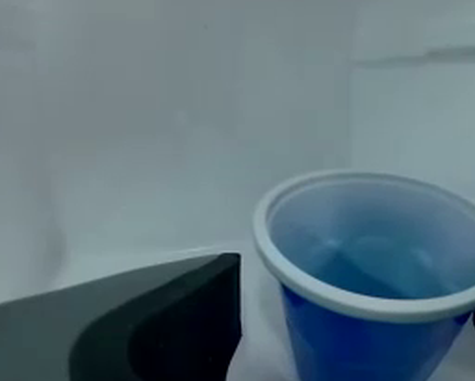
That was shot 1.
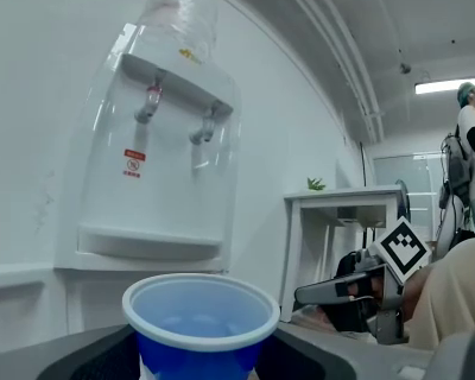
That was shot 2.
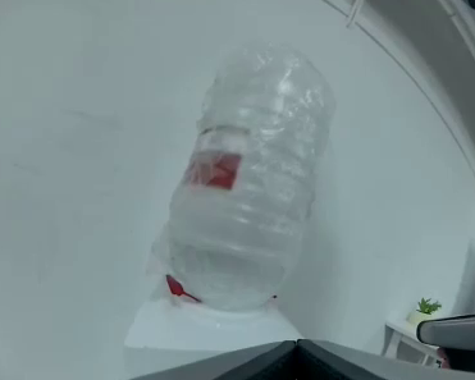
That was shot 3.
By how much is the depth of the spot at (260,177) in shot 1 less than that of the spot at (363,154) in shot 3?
0.483 m.
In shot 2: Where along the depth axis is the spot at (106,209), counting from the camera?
0.211 m.
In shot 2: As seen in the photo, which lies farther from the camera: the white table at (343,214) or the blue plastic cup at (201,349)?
The white table.
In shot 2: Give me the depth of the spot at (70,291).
0.153 m.
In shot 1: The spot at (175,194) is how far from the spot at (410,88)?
0.152 m.
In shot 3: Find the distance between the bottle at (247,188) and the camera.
0.291 m.
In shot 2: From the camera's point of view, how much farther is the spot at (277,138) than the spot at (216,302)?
1.045 m.
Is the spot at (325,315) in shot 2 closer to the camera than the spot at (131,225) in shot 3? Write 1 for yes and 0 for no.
1
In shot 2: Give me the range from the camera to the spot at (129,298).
0.070 m.
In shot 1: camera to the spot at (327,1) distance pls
0.140 m.
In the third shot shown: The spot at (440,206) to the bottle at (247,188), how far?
1.324 m.
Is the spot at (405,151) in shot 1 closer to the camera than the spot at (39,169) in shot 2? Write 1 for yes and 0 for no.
1
